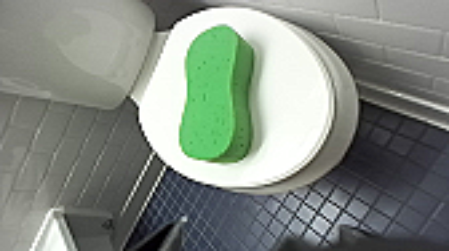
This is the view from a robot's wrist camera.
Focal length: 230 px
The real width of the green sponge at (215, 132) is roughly 4.1 in.
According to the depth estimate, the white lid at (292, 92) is 14.5 in from the camera.
